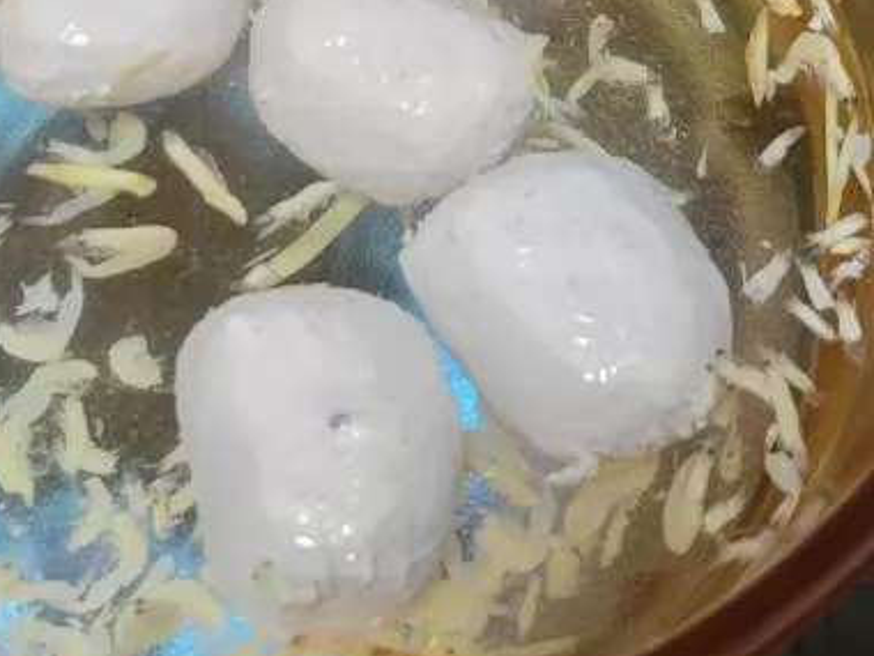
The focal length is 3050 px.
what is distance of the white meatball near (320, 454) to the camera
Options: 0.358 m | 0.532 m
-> 0.358 m
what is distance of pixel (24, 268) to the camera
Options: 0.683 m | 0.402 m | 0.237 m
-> 0.402 m
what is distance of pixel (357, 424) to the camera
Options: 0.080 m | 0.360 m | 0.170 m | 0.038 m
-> 0.360 m
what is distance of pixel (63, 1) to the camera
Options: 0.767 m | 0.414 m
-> 0.414 m
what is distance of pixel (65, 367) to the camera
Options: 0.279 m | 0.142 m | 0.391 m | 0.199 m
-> 0.391 m
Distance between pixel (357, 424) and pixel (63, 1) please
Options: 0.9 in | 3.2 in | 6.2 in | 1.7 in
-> 3.2 in
